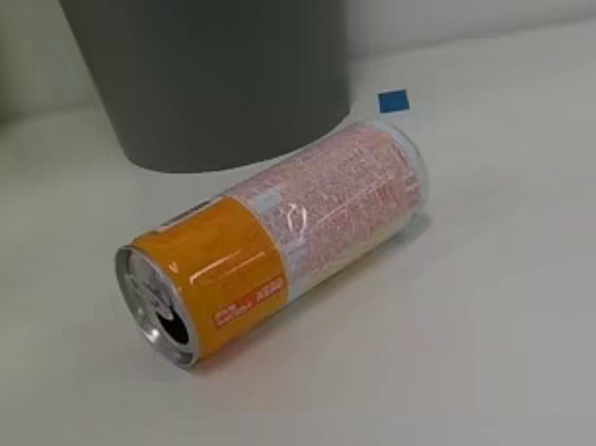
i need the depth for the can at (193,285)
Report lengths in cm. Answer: 27.1 cm
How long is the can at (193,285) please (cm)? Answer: 13.8 cm
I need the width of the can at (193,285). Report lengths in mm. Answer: 49 mm
